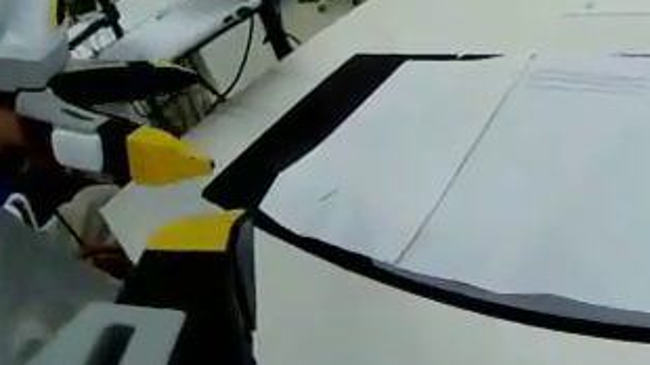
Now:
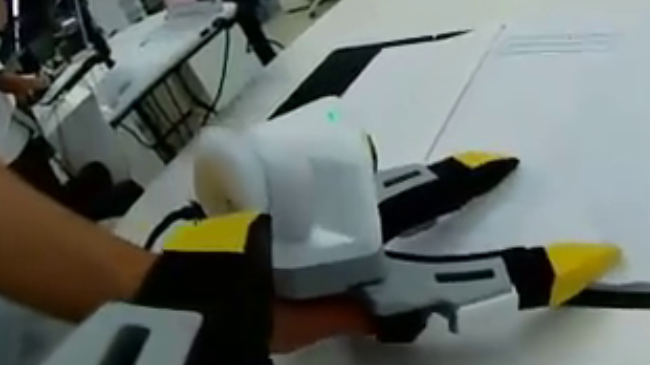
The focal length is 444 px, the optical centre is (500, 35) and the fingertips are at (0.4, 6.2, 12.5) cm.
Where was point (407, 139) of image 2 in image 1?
[431, 159]
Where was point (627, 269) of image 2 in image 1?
[642, 305]
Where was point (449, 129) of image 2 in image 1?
[475, 154]
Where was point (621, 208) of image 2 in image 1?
[640, 252]
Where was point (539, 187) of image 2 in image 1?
[561, 223]
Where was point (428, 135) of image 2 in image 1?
[454, 158]
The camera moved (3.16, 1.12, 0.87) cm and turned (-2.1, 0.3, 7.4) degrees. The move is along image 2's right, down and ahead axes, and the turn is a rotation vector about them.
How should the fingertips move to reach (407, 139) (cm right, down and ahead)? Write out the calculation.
In image 1: (431, 159)
Lens distortion: small
With the camera's turn undone = (431, 159) rotated by (2.1, -0.3, -7.4) degrees = (445, 150)
Shift in x = 445 - 407 = 38 px
Pixels from centre = 445 - 500 = -55 px
Depth = (focal length * move right - pixels from centre * move ahead) / shift = (444 * 3.16 - (-55) * 0.87) / 38 = (1403.04 - (-47.85)) / 38 = 1450.89 / 38 = 38.2 cm
Right of the camera ≈ -8.2 cm
Down from the camera ≈ 9.2 cm
From the fingertips = (right, down, depth) - fingertips = (-8.2, 9.2, 38.2) - (0.4, 6.2, 12.5) = (-8.6, 3.0, 25.7) cm
Would closing now pinch that exact spot? no
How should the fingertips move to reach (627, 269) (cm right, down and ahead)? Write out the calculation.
In image 1: (642, 305)
Lens distortion: too large to triangulate
Depth ≈ 20.3 cm
Right of the camera ≈ 6.7 cm
Down from the camera ≈ 12.3 cm
From the fingertips = (right, down, depth) - fingertips = (6.7, 12.3, 20.3) - (0.4, 6.2, 12.5) = (6.3, 6.1, 7.8) cm
Would closing now pinch that exact spot? no
